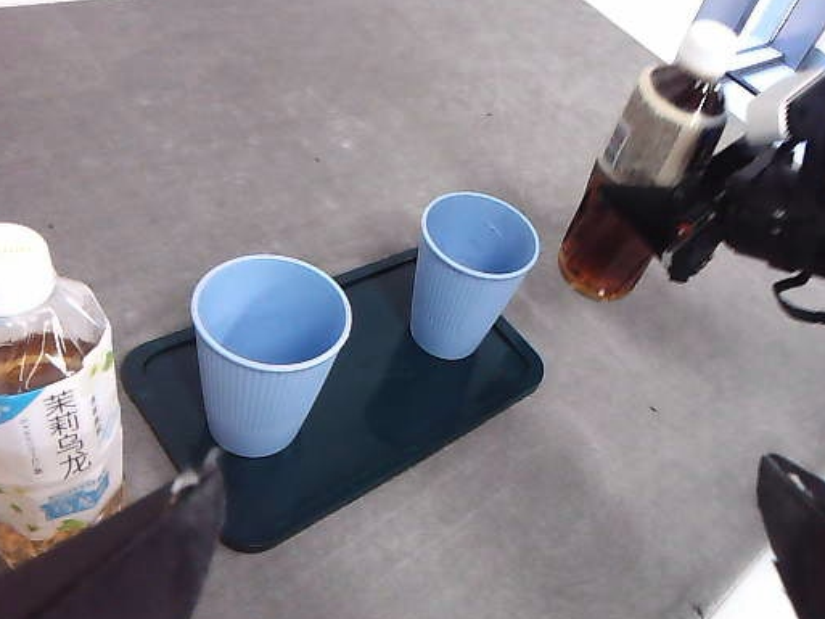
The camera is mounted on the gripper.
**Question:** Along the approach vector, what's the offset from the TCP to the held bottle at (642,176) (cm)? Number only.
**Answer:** 41.5

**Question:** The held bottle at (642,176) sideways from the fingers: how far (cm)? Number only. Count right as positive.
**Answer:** 10.5

